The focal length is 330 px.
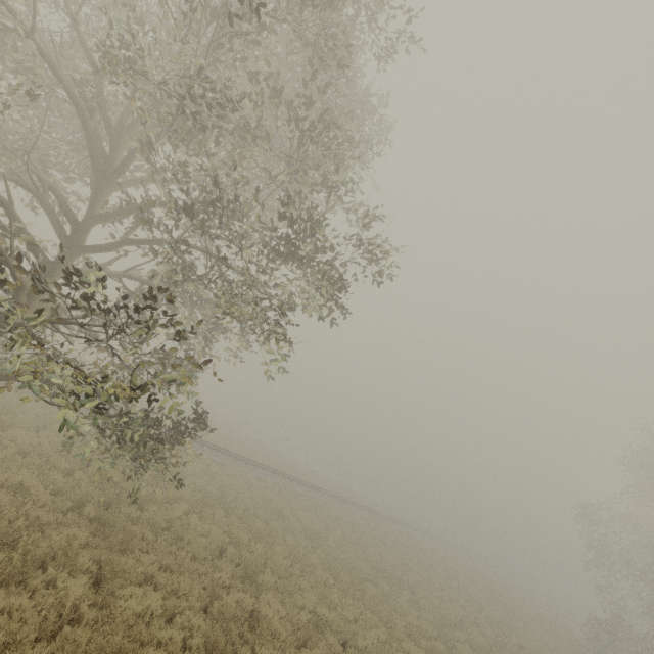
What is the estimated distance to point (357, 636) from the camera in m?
10.4

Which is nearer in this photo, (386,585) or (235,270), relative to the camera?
(235,270)

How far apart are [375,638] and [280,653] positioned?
4390 mm

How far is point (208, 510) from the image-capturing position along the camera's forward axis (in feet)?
47.3

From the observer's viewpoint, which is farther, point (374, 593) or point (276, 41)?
point (374, 593)

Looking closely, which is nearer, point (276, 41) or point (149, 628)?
point (149, 628)

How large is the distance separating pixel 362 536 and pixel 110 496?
1957 centimetres

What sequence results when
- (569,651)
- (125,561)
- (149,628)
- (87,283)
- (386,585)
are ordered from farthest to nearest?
(569,651) → (386,585) → (125,561) → (149,628) → (87,283)

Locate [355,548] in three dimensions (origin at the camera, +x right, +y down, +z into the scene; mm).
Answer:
(1742, 13711, 20266)

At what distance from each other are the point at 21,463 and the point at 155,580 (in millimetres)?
6115

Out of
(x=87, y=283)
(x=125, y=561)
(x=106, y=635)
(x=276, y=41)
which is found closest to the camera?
(x=87, y=283)

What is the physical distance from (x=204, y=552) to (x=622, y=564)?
3045cm

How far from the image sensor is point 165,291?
17.7 feet

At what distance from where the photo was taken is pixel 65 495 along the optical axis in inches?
364

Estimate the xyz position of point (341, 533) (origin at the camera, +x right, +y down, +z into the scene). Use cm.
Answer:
(97, 1353, 2138)

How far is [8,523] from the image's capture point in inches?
298

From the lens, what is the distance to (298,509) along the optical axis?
22.7m

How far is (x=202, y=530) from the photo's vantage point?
39.4ft

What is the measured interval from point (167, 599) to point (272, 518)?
1086 centimetres

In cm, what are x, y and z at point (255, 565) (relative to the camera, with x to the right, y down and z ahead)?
(-250, 839, 1149)

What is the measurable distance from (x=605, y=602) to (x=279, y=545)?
89.5 feet
